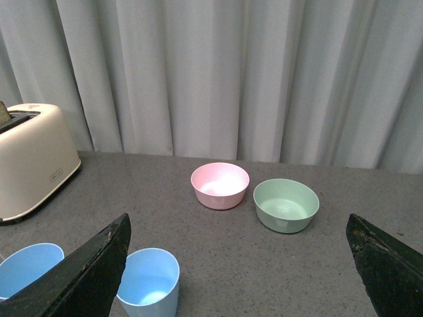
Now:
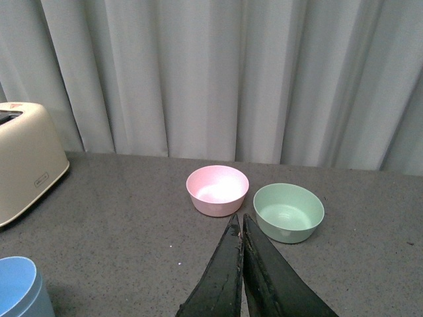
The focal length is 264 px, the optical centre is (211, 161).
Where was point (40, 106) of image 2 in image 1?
[56, 107]
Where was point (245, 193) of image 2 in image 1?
[246, 187]
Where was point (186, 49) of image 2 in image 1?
[191, 54]
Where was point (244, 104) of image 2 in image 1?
[245, 106]
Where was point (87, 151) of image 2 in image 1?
[97, 150]
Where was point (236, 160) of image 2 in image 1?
[238, 158]
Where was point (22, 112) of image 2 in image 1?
[39, 112]
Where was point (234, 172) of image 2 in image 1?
[236, 168]
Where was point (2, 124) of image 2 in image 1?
[21, 123]
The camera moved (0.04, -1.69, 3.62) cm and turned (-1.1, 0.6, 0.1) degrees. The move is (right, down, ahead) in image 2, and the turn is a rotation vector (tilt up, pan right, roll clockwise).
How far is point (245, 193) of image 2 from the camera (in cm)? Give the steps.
Match in image 1: (246, 187)
Lens distortion: small
Corrected for the turn = (246, 187) rotated by (1.1, -0.6, -0.1) degrees = (243, 182)
Parallax in y = 182 - 193 = -11 px
Pixels from centre = 182 - 161 = 21 px
Depth = (focal length * move down - pixels from centre * move ahead) / parallax = (264 * (-1.69) - 21 * 3.62) / (-11) = (-446.16 - 76.02) / (-11) = -522.18 / (-11) = 47.5 cm
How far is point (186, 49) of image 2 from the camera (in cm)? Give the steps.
Match in image 1: (191, 54)
Lens distortion: small
Corrected for the turn = (191, 54) rotated by (1.1, -0.6, -0.1) degrees = (188, 48)
Parallax in x = 188 - 186 = 2 px, too small to triangulate
Depth by eye: about 53.3 cm
